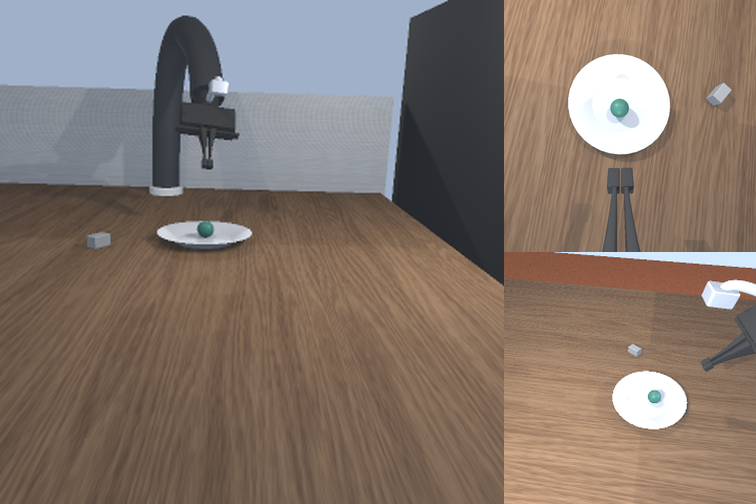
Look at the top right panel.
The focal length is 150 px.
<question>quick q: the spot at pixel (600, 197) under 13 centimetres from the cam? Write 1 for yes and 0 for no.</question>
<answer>0</answer>
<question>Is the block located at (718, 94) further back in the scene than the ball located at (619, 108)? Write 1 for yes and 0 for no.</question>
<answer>1</answer>
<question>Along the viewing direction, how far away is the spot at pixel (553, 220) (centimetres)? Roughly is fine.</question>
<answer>Around 23 centimetres.</answer>
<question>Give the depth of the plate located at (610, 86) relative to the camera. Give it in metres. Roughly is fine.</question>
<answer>The camera is 0.27 metres from the plate located at (610, 86).</answer>
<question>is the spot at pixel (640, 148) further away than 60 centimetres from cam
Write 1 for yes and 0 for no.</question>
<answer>0</answer>
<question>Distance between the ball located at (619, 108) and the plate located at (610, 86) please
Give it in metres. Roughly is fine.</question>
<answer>It's about 0.06 metres.</answer>
